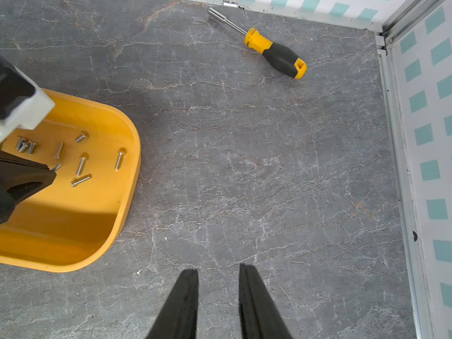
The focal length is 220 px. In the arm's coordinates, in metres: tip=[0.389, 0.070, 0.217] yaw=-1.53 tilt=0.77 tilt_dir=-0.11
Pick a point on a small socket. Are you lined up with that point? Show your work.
Small socket: at (230, 2)
Spot straight below the gripper: (198, 249)
Gap right in the image ≈ 0.045 m
Gap up in the image ≈ 0.391 m
Image right, in the arm's axes = (cos(yaw), sin(yaw)) = (cos(-1.53), sin(-1.53)) = (0.041, -0.999)
Image up, in the arm's axes = (-sin(yaw), cos(yaw)) = (0.999, 0.041)
Move = gap right * image right + gap up * image up = 0.045 * (0.041, -0.999) + 0.391 * (0.999, 0.041) = (0.392, -0.029) m
Goal = tip + move = (0.389, 0.070) + (0.392, -0.029) = (0.781, 0.041) m
Length of the move = sqrt(0.392^2 + (-0.029)^2) = 0.393 m
Lined up (within 0.02 m)? 0.393 >= 0.02, so no
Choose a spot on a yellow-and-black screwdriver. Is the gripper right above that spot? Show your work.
Yellow-and-black screwdriver: at (275, 53)
Spot straight below the gripper: (198, 249)
Gap right in the image ≈ 0.111 m
Gap up in the image ≈ 0.276 m
Image right, in the arm's axes = (cos(yaw), sin(yaw)) = (cos(-1.53), sin(-1.53)) = (0.041, -0.999)
Image up, in the arm's axes = (-sin(yaw), cos(yaw)) = (0.999, 0.041)
Move = gap right * image right + gap up * image up = 0.111 * (0.041, -0.999) + 0.276 * (0.999, 0.041) = (0.280, -0.100) m
Goal = tip + move = (0.389, 0.070) + (0.280, -0.100) = (0.669, -0.030) m
Length of the move = sqrt(0.280^2 + (-0.100)^2) = 0.297 m
Lined up (within 0.02 m)? 0.297 >= 0.02, so no
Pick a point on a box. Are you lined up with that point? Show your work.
Box: at (62, 221)
Spot straight below the gripper: (198, 249)
Gap right in the image ≈ -0.172 m
Gap up in the image ≈ 0.030 m
Image right, in the arm's axes = (cos(yaw), sin(yaw)) = (cos(-1.53), sin(-1.53)) = (0.041, -0.999)
Image up, in the arm's axes = (-sin(yaw), cos(yaw)) = (0.999, 0.041)
Move = gap right * image right + gap up * image up = -0.172 * (0.041, -0.999) + 0.030 * (0.999, 0.041) = (0.023, 0.173) m
Goal = tip + move = (0.389, 0.070) + (0.023, 0.173) = (0.412, 0.243) m
Length of the move = sqrt(0.023^2 + 0.173^2) = 0.175 m
Lined up (within 0.02 m)? 0.175 >= 0.02, so no
